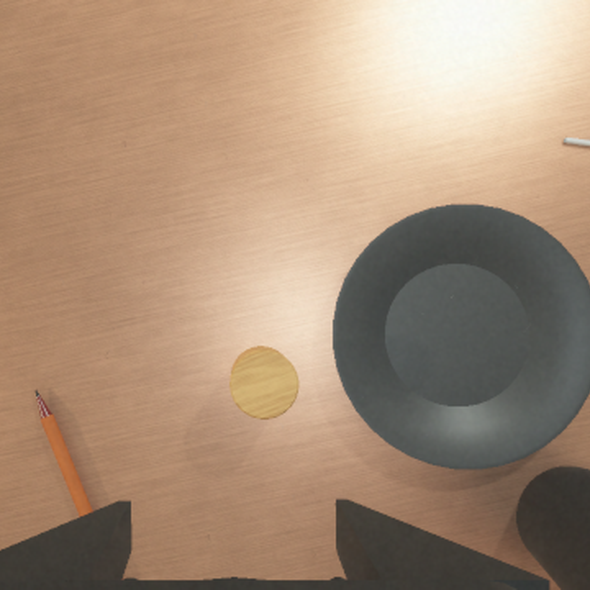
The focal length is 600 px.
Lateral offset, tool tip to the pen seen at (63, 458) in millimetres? 100 mm left
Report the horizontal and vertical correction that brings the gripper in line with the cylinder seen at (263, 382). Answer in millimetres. 16 mm right, 9 mm up
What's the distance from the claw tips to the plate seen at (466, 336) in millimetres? 251 mm
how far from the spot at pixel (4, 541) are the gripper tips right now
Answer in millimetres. 268 mm
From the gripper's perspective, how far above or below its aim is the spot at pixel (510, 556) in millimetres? 99 mm down
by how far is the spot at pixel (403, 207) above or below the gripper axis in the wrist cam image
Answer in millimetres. 108 mm up
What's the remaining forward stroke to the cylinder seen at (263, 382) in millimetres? 168 mm
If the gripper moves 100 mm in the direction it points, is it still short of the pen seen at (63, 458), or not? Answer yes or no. Yes
